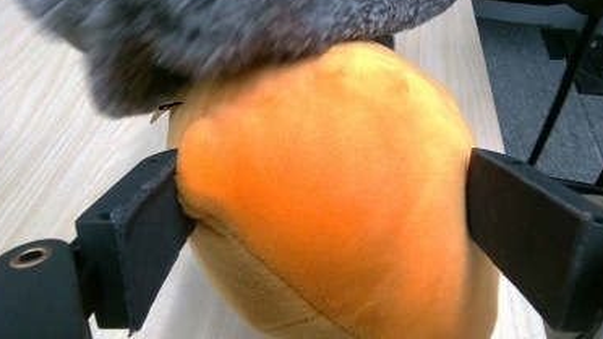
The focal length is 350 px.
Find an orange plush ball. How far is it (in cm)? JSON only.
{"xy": [323, 140], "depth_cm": 7.7}
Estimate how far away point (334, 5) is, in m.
0.086
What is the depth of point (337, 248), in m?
0.075
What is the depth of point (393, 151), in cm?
7.9
